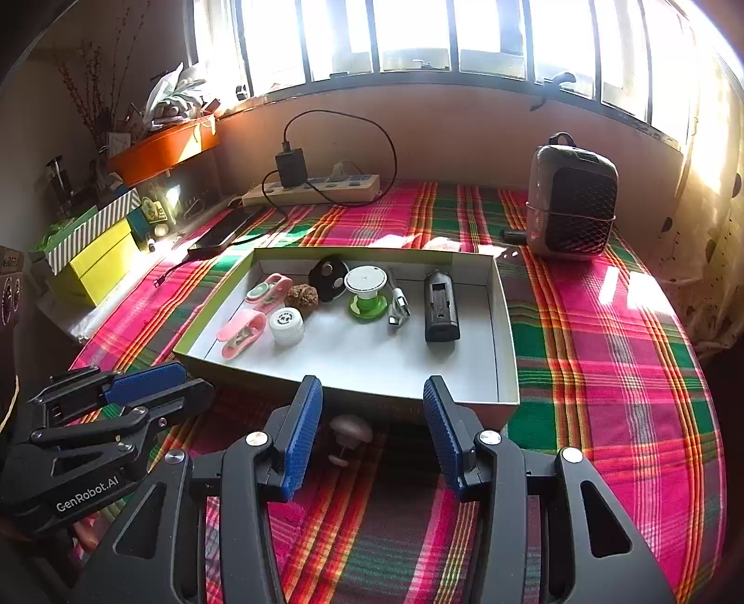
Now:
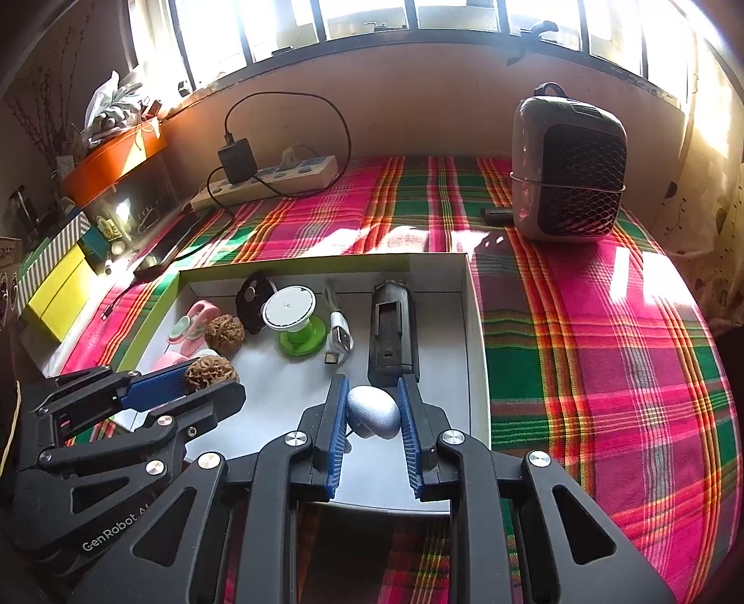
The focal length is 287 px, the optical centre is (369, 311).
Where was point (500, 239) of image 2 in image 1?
[515, 254]
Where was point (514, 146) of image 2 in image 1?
[531, 180]
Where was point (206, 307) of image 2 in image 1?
[282, 278]
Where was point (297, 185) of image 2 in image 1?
[347, 195]
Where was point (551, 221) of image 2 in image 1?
[555, 241]
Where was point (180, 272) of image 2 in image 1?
[255, 249]
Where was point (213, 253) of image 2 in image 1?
[274, 242]
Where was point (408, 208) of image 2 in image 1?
[442, 224]
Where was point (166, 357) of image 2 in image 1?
[242, 314]
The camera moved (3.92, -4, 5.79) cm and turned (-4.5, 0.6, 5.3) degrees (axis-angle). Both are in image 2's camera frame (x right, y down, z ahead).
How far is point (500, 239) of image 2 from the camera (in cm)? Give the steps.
Same point in image 1: (515, 254)
Lens distortion: too large to triangulate
Depth ≈ 23.2 cm
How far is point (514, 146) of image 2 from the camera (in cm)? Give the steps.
Same point in image 1: (531, 180)
Lens distortion: too large to triangulate
Depth ≈ 18.3 cm
